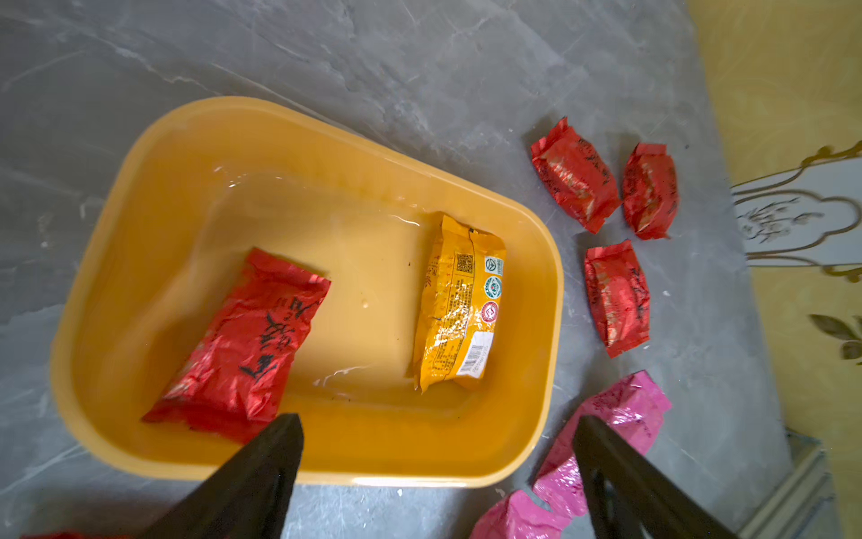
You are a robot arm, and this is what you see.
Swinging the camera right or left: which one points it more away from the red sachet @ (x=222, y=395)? right
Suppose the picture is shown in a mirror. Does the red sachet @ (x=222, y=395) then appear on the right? yes
